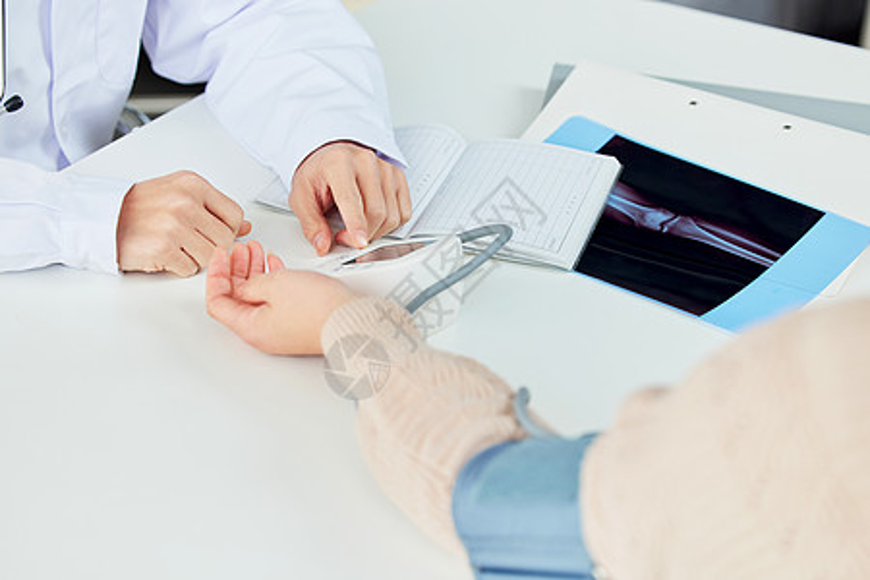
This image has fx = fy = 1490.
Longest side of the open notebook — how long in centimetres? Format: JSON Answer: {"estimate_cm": 25.0}
